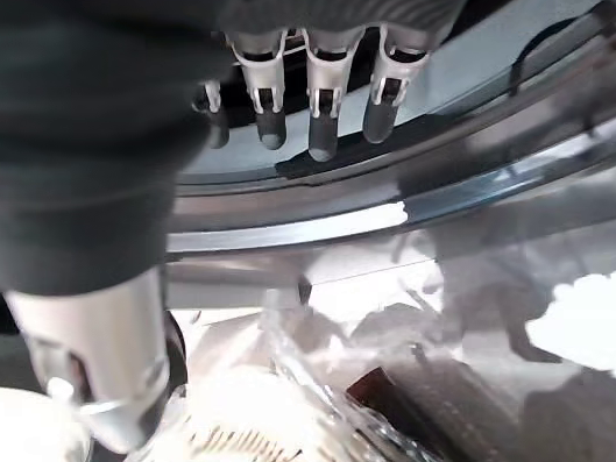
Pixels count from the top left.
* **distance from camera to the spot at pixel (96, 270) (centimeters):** 6
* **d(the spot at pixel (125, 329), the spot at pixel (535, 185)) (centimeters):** 22
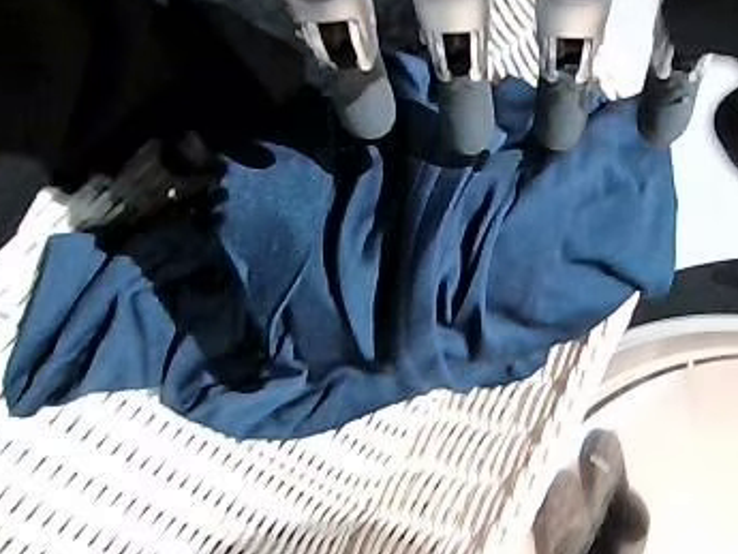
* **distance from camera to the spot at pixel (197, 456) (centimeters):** 27
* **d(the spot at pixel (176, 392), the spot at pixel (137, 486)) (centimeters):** 5
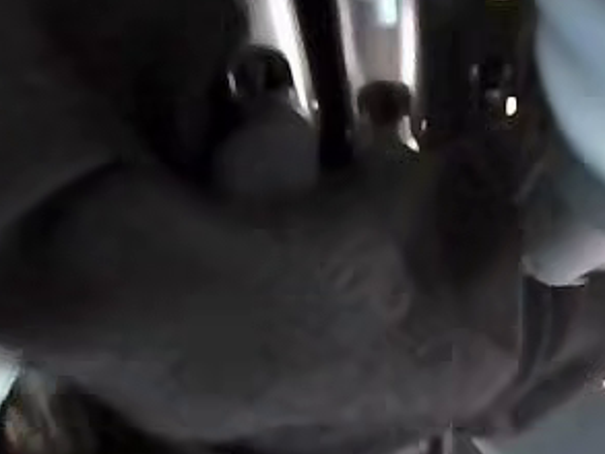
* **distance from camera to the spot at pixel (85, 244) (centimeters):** 8
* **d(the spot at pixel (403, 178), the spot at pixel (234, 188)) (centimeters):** 2
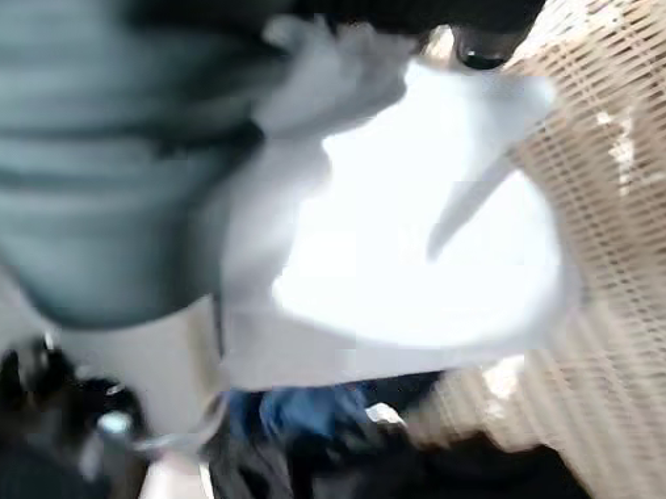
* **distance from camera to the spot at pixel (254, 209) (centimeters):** 9
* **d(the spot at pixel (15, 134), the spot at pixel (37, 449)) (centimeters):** 9
